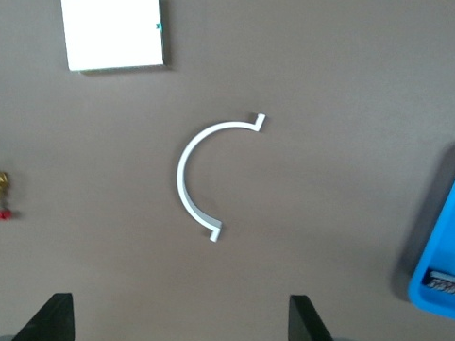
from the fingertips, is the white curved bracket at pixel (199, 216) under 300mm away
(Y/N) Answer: N
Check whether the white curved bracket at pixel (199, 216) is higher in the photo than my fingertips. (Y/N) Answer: Y
